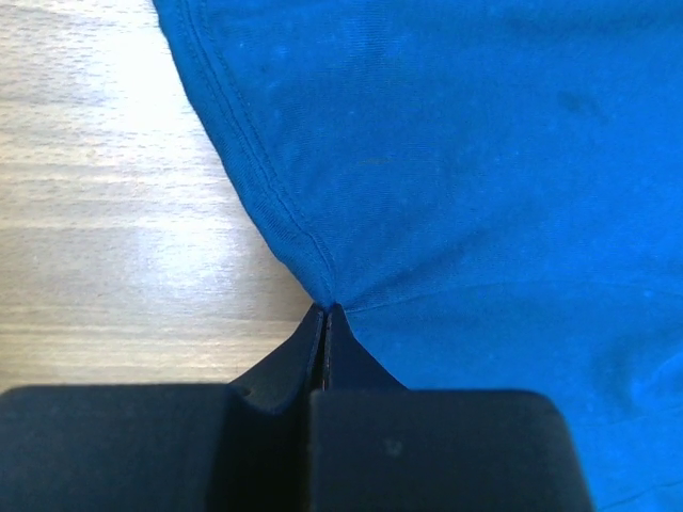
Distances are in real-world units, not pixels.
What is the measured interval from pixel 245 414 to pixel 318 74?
0.416 feet

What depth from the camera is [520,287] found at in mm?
171

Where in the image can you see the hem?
(327,303)

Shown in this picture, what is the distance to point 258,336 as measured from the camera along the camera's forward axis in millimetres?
171

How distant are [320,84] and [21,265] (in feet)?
0.418

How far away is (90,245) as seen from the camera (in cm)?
15.3

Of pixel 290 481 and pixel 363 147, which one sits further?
pixel 363 147

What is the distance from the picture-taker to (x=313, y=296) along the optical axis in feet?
0.526

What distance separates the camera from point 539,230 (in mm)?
164

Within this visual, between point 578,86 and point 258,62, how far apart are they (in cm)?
11.3

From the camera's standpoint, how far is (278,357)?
0.094 m

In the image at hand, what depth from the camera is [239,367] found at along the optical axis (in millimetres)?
175

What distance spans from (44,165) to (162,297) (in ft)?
0.198

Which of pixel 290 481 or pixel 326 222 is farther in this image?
pixel 326 222

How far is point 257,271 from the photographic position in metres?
0.162

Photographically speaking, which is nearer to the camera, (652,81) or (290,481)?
(290,481)

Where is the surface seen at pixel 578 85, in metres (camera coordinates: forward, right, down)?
(0.148, 0.084, -0.063)

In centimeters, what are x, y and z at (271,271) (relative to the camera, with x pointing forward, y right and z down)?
(16.2, -2.8, 0.4)
